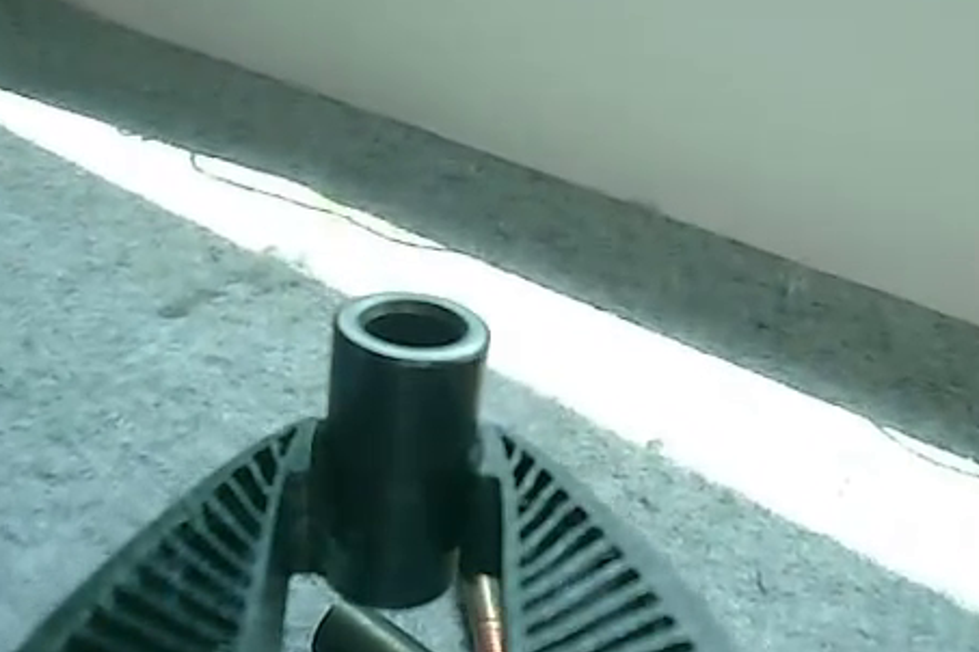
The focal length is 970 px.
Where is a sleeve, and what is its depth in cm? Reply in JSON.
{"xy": [403, 435], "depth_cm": 11.4}
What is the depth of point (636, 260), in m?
0.462
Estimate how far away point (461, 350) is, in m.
0.115
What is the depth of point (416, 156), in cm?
53.7
